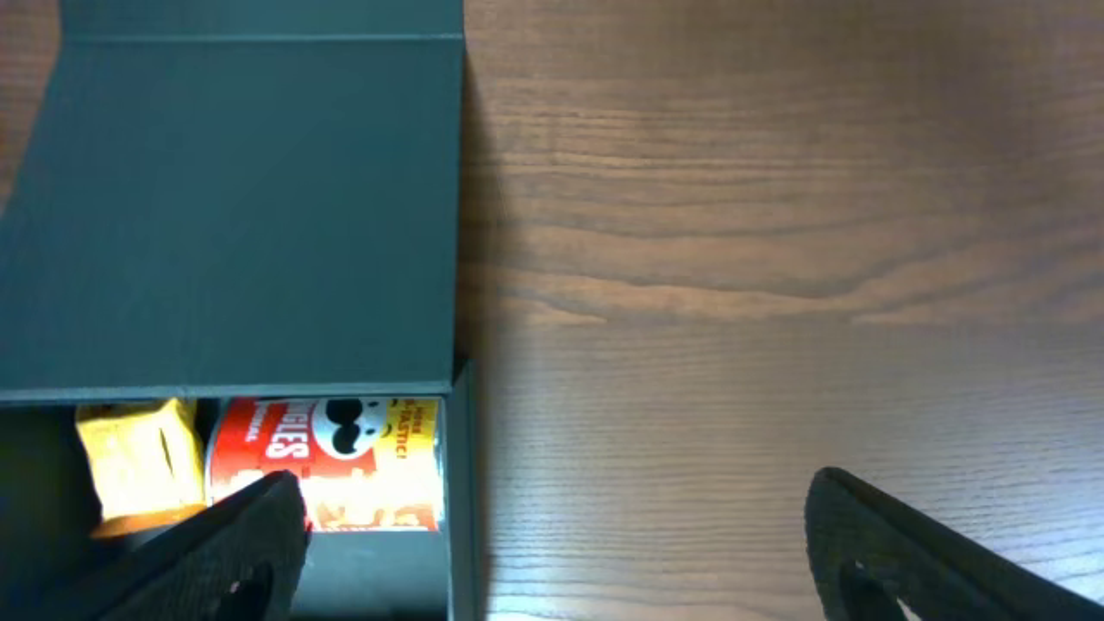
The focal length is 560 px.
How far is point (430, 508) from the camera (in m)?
0.240
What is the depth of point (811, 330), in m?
0.311
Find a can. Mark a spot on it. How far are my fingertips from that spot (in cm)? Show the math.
Where the fingertips would meet: at (545, 513), depth ≈ 9.5 cm
Can: at (354, 442), depth ≈ 23.9 cm
Forward = object depth - fingertip depth = 23.9 - 9.5 = 14.4 cm
Right of the fingertips ≈ -8.2 cm
Down from the fingertips ≈ 2.3 cm
Total distance = √(forward² + right² + down²) = √(14.4² + (-8.2)² + 2.3²) = 16.7 cm
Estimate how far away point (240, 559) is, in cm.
7.9
